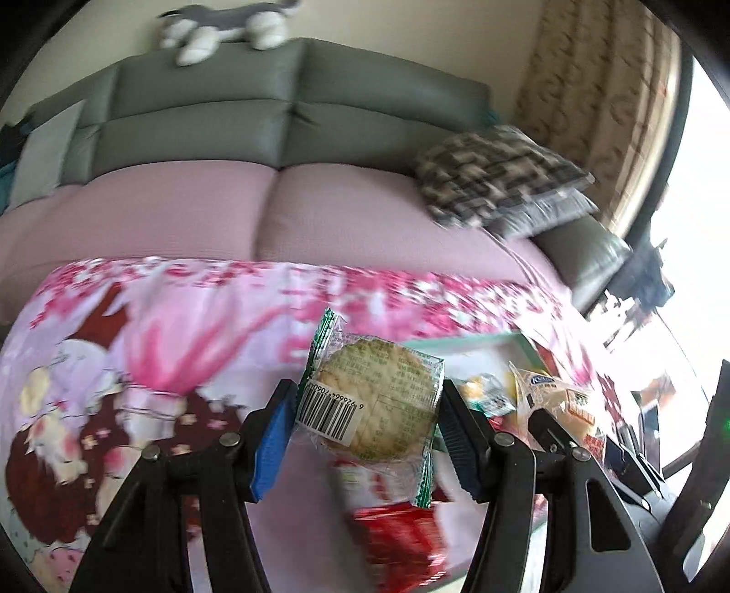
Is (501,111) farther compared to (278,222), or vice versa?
(501,111)

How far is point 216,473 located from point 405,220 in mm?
557

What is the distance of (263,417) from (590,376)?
1.638 ft

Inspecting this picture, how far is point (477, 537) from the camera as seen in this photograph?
0.573 ft

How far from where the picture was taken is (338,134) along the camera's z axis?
76.4 centimetres

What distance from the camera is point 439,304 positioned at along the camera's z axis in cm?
38.9

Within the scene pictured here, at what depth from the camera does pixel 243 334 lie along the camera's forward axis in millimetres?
282

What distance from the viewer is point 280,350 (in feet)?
0.919

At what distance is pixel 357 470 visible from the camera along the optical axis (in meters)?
0.170

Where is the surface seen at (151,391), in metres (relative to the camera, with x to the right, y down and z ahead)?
(-0.204, 0.074, 0.205)

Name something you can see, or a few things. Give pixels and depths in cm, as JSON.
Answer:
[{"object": "round cracker", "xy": [378, 401], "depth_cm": 10.2}, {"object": "floral cloth", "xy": [137, 328], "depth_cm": 23.5}]

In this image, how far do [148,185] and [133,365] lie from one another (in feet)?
1.854

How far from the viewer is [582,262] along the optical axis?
0.590m

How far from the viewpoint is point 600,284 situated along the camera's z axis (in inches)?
25.77

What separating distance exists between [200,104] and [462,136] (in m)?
0.848

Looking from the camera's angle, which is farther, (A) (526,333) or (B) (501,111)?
(B) (501,111)

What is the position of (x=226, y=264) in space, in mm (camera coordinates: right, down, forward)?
(-190, -69, 352)

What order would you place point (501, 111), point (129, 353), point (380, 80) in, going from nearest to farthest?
1. point (129, 353)
2. point (380, 80)
3. point (501, 111)
